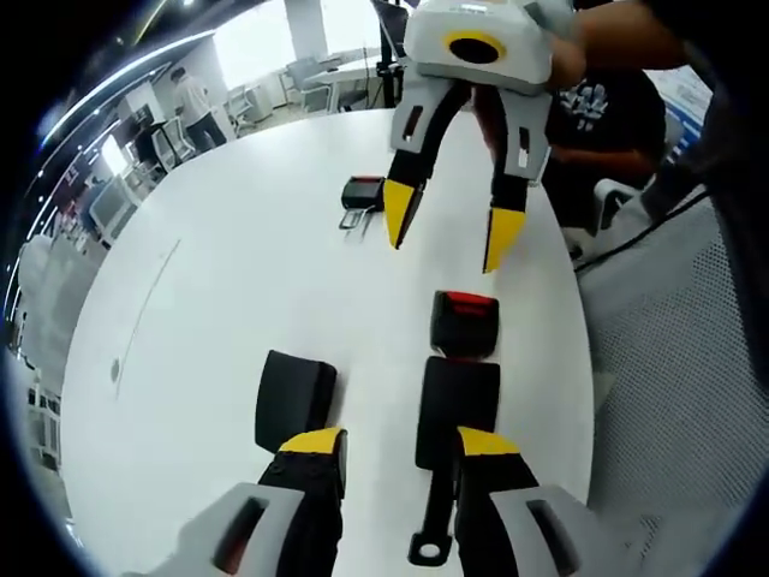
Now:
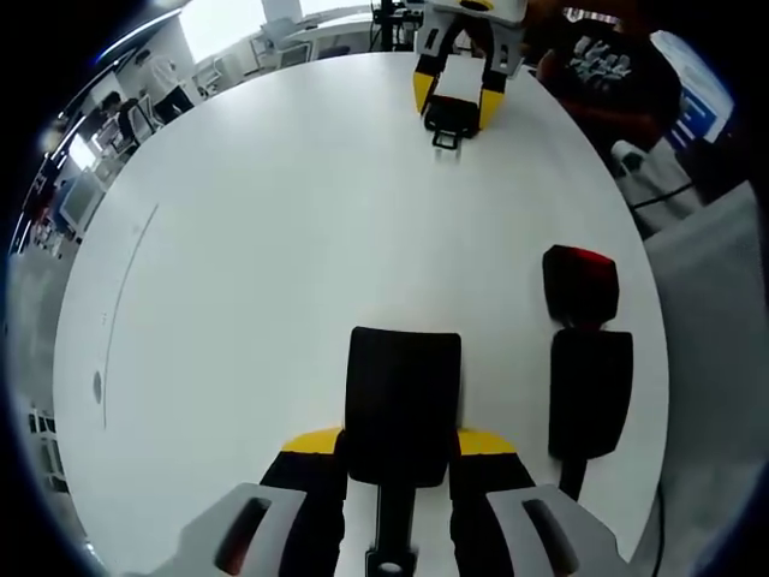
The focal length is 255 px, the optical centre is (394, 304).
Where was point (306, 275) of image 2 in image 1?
[272, 301]
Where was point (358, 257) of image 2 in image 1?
[306, 292]
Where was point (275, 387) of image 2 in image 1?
[240, 372]
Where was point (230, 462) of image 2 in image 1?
[201, 422]
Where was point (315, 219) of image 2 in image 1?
[285, 263]
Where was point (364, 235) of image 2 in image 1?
[313, 276]
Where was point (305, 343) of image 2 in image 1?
[263, 345]
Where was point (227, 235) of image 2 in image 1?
[228, 267]
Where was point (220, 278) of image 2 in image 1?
[219, 297]
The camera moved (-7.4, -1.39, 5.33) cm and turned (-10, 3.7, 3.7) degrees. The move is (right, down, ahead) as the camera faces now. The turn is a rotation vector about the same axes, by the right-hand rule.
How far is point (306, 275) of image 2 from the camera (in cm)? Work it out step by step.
Same point in image 1: (272, 301)
Lens distortion: too large to triangulate
Estimated depth ~ 15.8 cm
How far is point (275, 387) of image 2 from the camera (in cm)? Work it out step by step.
Same point in image 1: (240, 372)
Lens distortion: too large to triangulate
Estimated depth ~ 13.6 cm
